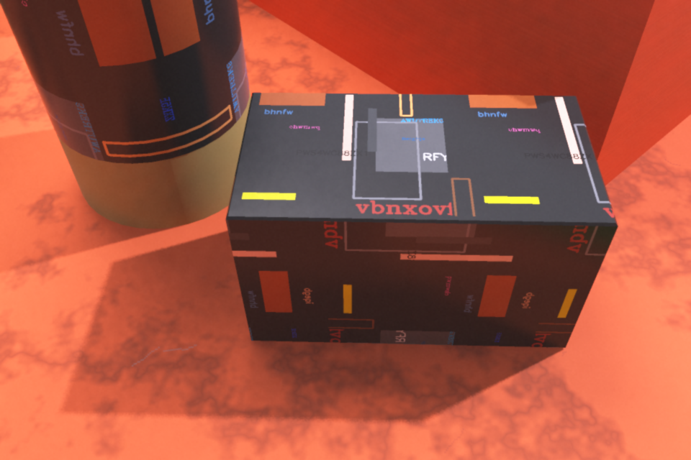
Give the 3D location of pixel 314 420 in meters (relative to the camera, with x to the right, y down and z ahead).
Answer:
(-0.011, 0.069, 0.241)

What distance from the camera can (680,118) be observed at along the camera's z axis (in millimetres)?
345

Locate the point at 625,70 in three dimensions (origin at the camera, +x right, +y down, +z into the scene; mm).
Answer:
(107, -61, 256)

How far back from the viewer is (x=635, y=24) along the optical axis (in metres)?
0.244

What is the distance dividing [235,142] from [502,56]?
12.5 centimetres

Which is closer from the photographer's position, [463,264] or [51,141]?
[463,264]

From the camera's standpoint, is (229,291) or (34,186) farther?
(34,186)

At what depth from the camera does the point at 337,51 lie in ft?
1.289

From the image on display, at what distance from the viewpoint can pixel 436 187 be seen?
21.8cm

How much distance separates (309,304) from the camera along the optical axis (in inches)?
9.57

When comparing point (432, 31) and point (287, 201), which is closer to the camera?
point (287, 201)

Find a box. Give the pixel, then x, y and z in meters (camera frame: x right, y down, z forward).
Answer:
(417, 218), at (0.022, -0.003, 0.209)

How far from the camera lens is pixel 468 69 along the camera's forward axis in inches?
12.57

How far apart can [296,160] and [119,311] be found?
0.105m

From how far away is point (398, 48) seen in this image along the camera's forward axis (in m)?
0.350

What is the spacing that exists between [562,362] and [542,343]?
10 mm

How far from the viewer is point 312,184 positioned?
220 millimetres

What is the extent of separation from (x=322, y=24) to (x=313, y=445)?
0.822 feet
